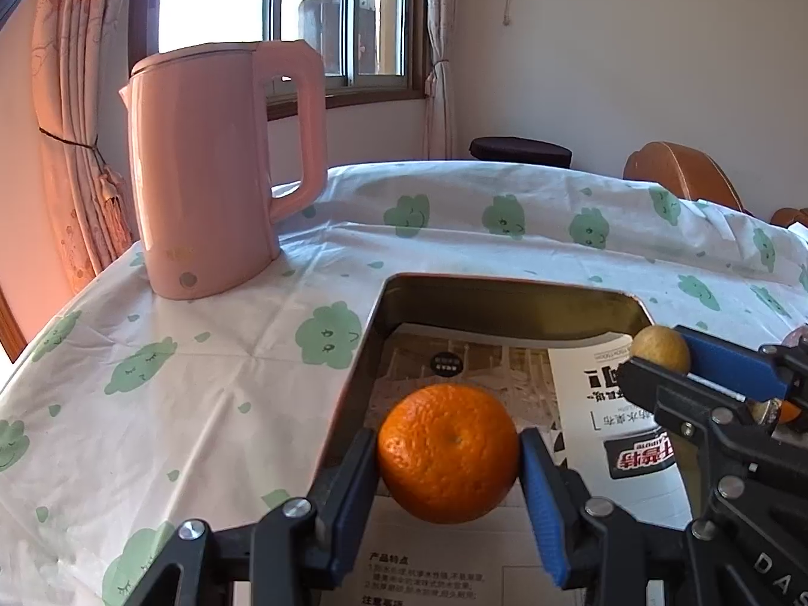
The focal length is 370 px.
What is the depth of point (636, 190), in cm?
36.4
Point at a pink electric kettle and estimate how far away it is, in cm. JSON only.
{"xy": [213, 169], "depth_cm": 22.0}
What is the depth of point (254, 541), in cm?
6.2
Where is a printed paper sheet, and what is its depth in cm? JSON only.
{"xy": [435, 594], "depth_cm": 11.3}
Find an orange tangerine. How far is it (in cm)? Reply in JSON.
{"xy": [448, 452], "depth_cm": 10.0}
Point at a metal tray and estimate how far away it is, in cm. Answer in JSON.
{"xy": [507, 295], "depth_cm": 20.7}
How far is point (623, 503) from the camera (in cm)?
14.1
